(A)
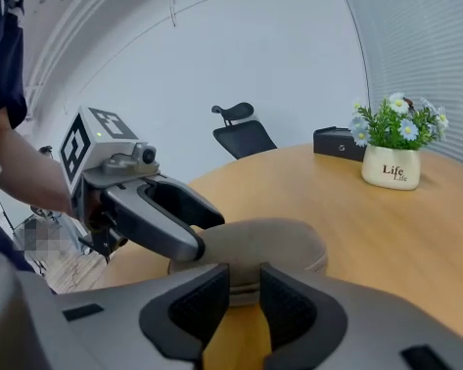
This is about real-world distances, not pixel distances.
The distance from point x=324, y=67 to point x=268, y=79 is 454 millimetres.
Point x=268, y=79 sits 1027 millimetres from the camera.
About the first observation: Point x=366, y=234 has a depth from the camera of 142 millimetres.
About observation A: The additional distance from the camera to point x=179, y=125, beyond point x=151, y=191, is 1230 millimetres.
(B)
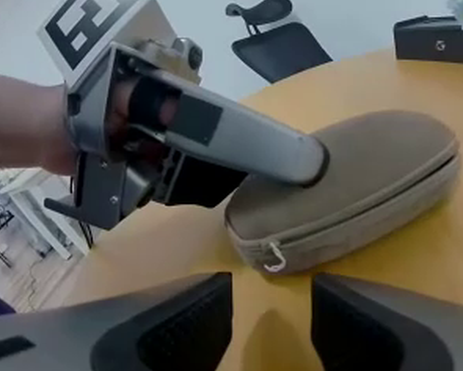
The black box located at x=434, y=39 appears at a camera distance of 301 millimetres.
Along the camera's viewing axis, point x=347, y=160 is 121 millimetres out.
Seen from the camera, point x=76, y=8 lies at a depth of 120 millimetres.
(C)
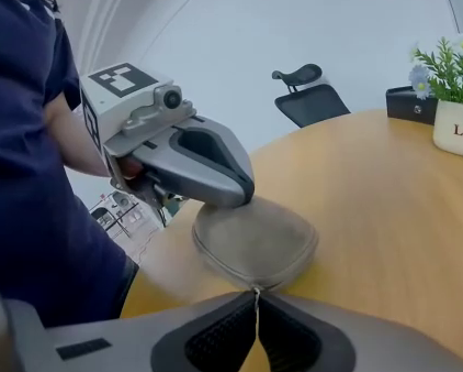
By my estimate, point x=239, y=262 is 111 millimetres from the camera.
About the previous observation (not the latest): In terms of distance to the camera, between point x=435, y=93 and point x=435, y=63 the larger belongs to point x=435, y=63.
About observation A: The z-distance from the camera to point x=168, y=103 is 1316 millimetres.
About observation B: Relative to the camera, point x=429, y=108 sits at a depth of 215 millimetres.
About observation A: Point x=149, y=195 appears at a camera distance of 154 millimetres.
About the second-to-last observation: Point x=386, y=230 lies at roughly 121 millimetres from the camera.
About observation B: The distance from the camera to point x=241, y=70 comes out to 1295 millimetres.
